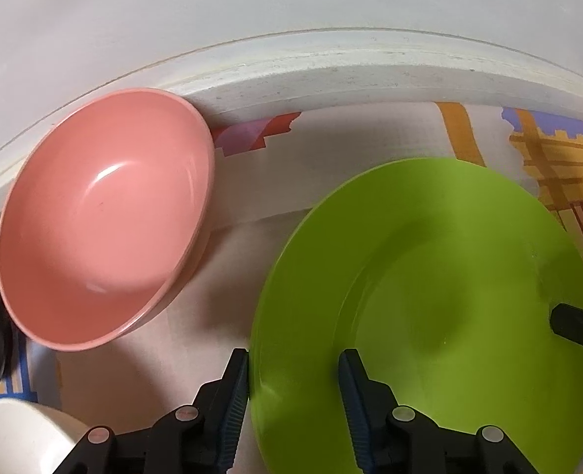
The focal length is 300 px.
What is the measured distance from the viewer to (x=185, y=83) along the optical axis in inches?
5.81

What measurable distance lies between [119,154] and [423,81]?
19.0 cm

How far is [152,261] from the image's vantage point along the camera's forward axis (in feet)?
0.464

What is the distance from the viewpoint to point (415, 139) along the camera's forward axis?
17.3cm

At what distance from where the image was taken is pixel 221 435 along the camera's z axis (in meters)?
0.066

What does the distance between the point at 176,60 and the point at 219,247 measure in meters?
0.108

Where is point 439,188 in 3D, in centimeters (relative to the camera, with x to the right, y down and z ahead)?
(7.9, -2.9, 14.9)

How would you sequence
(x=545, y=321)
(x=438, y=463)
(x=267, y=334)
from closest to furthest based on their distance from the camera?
(x=438, y=463) < (x=267, y=334) < (x=545, y=321)

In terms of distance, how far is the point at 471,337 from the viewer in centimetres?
13.4

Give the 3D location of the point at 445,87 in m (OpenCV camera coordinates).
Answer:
(0.106, -0.109, 0.175)

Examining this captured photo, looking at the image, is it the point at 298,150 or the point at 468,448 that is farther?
the point at 298,150

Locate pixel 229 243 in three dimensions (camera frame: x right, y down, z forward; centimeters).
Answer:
(-3.1, 0.3, 15.1)

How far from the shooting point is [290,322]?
0.116 meters

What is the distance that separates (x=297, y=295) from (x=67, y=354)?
5.45 inches

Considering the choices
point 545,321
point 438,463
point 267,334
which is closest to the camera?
point 438,463

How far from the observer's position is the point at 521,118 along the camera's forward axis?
18.9cm

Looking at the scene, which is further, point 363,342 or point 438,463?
point 363,342

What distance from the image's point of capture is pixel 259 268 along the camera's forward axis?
0.480 ft

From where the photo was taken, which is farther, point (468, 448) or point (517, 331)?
point (517, 331)

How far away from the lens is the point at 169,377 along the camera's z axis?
0.126 meters

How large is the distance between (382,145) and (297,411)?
149 millimetres

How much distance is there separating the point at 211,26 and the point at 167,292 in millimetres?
133

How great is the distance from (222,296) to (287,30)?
5.80 inches
